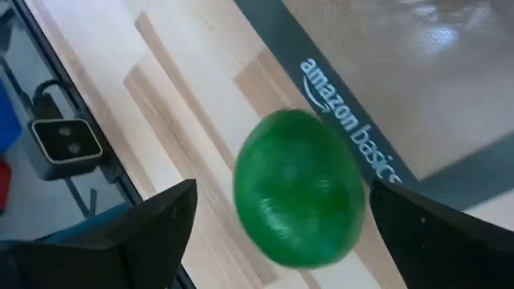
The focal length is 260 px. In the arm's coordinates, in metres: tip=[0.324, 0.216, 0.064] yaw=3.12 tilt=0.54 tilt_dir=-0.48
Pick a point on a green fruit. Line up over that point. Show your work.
Green fruit: pixel (299, 189)
Where the gripper would land: (295, 183)
Gap right in the image ≈ 0.002 m
Gap up in the image ≈ -0.002 m
Image right, in the arm's axes = (cos(yaw), sin(yaw)) = (cos(3.12), sin(3.12)) = (-1.000, 0.022)
Image up, in the arm's axes = (-sin(yaw), cos(yaw)) = (-0.022, -1.000)
Move = gap right × image right + gap up × image up = 0.002 × (-1.000, 0.022) + (-0.002) × (-0.022, -1.000) = (-0.002, 0.002) m
Target = tip + move = (0.324, 0.216) + (-0.002, 0.002) = (0.322, 0.218) m
Distance to move = √((-0.002)² + 0.002²) = 0.003 m
Lined up before moving (within 0.02 m)? 0.003 < 0.02, so yes
